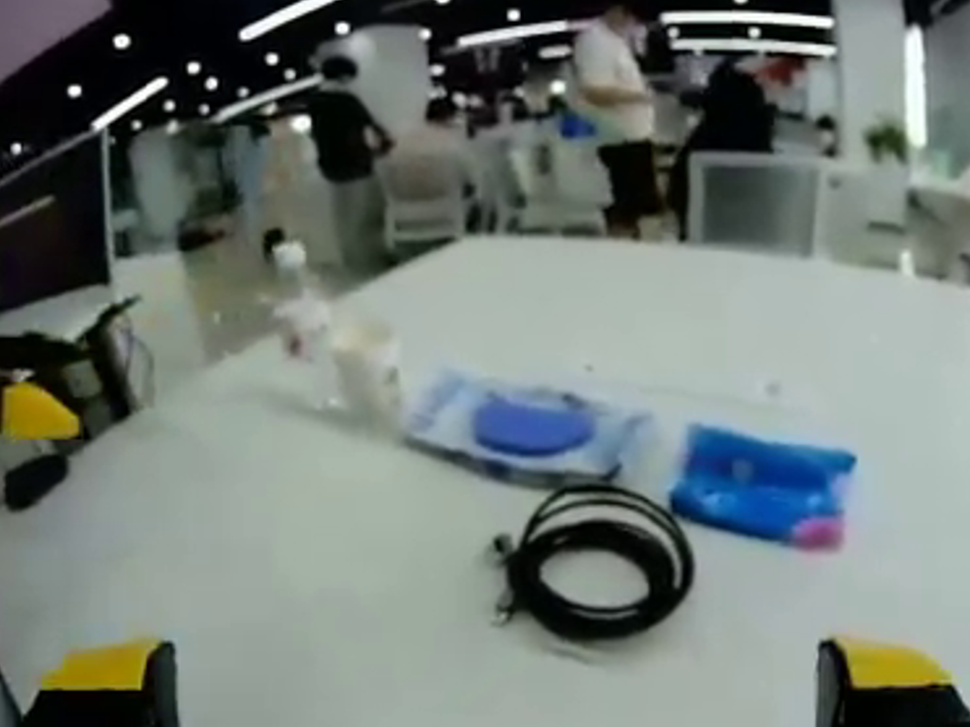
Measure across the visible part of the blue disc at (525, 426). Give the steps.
True size ≈ 10.4 cm
Endpoints: (473, 423), (593, 432)
Size in the image = sqrt((593 - 473)^2 + (432 - 423)^2) = 120 px
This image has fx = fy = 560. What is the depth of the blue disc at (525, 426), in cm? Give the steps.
Distance = focal length * true size / size in the image = 560 * 10.4 / 120 = 48.5 cm
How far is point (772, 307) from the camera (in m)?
0.692
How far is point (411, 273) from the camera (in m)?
1.011
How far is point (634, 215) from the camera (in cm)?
236.7
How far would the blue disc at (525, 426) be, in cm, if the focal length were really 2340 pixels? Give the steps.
Distance = focal length * true size / size in the image = 2340 * 10.4 / 120 = 202.8 cm
